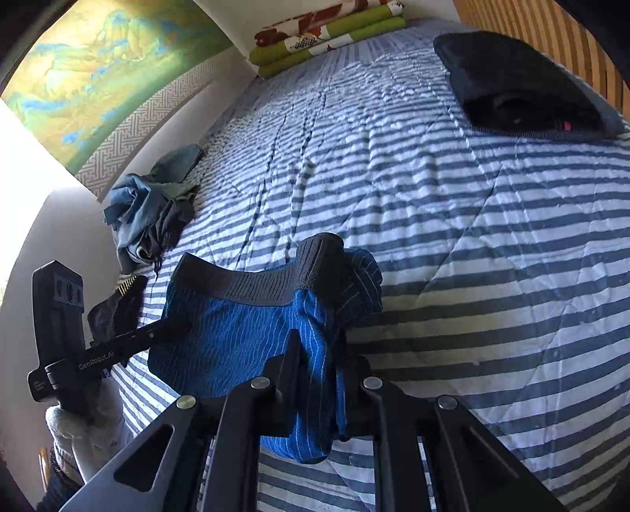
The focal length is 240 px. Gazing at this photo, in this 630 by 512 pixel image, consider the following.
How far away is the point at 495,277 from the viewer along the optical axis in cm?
14.1

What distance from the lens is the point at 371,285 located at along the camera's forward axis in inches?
5.18

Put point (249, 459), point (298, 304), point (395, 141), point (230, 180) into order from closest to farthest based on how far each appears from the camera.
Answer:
point (249, 459) < point (298, 304) < point (395, 141) < point (230, 180)

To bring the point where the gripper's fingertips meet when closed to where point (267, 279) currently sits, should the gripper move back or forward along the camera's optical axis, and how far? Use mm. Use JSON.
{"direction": "forward", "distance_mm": 42}

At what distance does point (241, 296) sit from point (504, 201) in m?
0.233

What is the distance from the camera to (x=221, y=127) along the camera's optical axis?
0.833 meters

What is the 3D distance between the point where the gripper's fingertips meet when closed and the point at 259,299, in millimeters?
59

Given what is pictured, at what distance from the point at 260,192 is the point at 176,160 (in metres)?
0.585

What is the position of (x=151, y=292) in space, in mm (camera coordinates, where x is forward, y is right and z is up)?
(412, -335, -38)

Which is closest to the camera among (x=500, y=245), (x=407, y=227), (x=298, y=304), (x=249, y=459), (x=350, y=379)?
(x=249, y=459)

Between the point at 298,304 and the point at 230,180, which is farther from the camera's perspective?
the point at 230,180

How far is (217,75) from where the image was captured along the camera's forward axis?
0.992 m

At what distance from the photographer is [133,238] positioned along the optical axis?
1.428ft

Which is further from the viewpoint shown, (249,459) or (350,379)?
(350,379)

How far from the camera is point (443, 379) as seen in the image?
0.436 ft

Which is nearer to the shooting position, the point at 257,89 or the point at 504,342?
the point at 504,342

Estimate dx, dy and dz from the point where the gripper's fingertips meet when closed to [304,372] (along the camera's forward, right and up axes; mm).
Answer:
(-36, -6, -3)

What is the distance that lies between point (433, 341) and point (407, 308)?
0.032m

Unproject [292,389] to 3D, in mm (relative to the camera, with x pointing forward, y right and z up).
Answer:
(77, -8, -40)

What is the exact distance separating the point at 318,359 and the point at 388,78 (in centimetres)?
51.1

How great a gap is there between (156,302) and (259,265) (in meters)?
0.271

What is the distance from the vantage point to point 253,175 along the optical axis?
39.1 cm

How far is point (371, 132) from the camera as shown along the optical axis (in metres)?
0.280

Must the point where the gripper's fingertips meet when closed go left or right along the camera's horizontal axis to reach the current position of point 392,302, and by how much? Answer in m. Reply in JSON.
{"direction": "right", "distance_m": 0.056}

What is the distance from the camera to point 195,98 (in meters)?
0.883

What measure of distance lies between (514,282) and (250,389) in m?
0.176

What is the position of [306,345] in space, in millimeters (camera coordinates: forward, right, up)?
(101, -4, -31)
